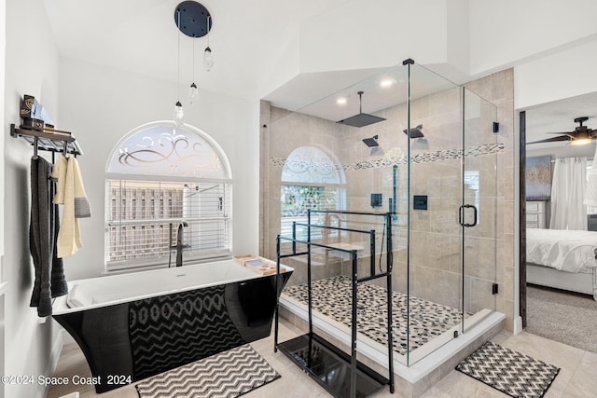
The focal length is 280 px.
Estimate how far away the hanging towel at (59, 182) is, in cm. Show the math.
Opposite edges: (61, 155), (56, 204)
Real span ≈ 27.6 cm
Span in pixels = √((61 − 56)² + (204 − 155)²) = 49 px
Distance = focal length × real span / span in pixels = 280 × 27.6 / 49 = 157.7 cm
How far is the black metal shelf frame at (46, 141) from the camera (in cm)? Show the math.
Opposite edges: (9, 133), (79, 145)
Real span ≈ 38.1 cm
Span in pixels = √((79 − 9)² + (145 − 133)²) = 71 px
Distance = focal length × real span / span in pixels = 280 × 38.1 / 71 = 150.3 cm
